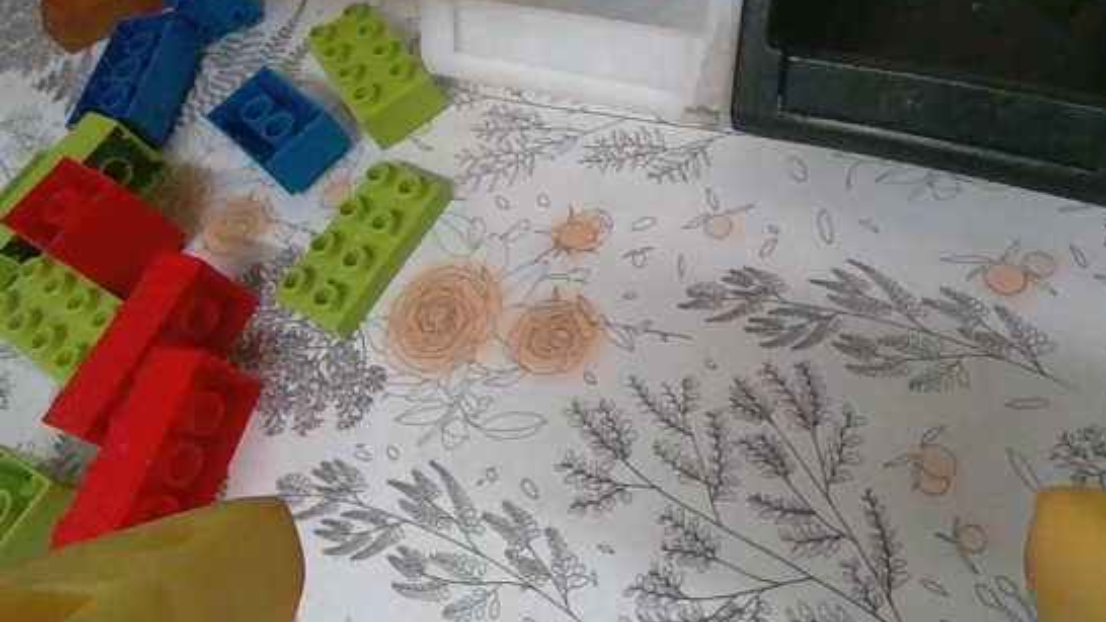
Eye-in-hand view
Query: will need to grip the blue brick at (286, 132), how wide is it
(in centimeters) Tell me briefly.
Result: That'd be about 3.1 cm.
